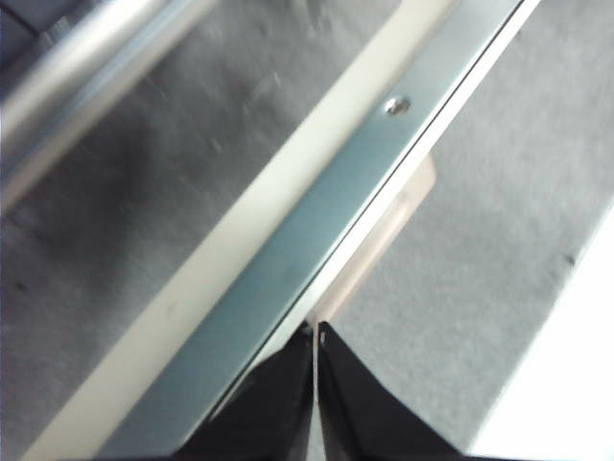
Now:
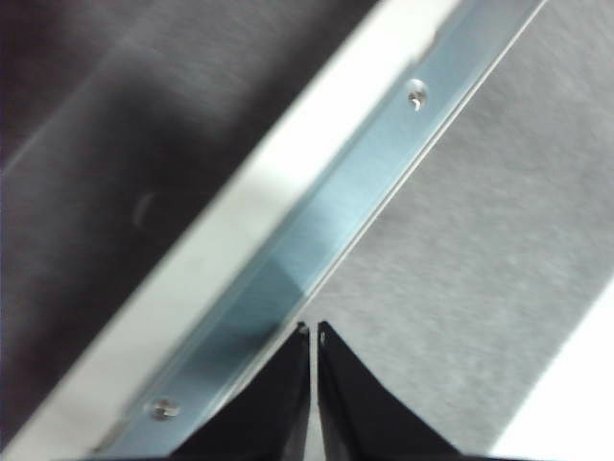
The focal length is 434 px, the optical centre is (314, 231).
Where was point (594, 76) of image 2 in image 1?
[507, 193]
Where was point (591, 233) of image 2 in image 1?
[515, 304]
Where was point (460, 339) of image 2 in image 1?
[424, 385]
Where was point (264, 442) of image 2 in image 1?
on the gripper
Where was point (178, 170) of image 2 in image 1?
hidden
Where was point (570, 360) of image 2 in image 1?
[508, 400]
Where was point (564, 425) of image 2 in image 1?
[509, 452]
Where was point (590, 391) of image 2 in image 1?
[526, 424]
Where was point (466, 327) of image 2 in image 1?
[428, 377]
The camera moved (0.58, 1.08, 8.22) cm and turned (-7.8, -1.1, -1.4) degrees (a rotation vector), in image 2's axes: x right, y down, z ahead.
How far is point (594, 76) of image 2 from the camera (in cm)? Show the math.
Same point in image 1: (507, 193)
Lens distortion: small
Without the rotation = (507, 193) rotated by (7.8, 1.1, 1.4) degrees = (523, 137)
Disparity in x = 523 − 594 = -71 px
Pixels from centre = 523 − 314 = 209 px
Depth = (focal length × move right − pixels from centre × move ahead) / disparity = (434 × 0.58 − 209 × 8.22) / (-71) = (251.72 − 1717.98) / (-71) = -1466.26 / (-71) = 20.7 cm
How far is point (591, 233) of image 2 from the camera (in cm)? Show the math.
Same point in image 1: (515, 304)
Lens distortion: small
Without the rotation = (515, 304) rotated by (7.8, 1.1, 1.4) degrees = (521, 250)
Disparity in x = 521 − 591 = -70 px
Pixels from centre = 521 − 314 = 207 px
Depth = (focal length × move right − pixels from centre × move ahead) / disparity = (434 × 0.58 − 207 × 8.22) / (-70) = (251.72 − 1701.54) / (-70) = -1449.82 / (-70) = 20.7 cm
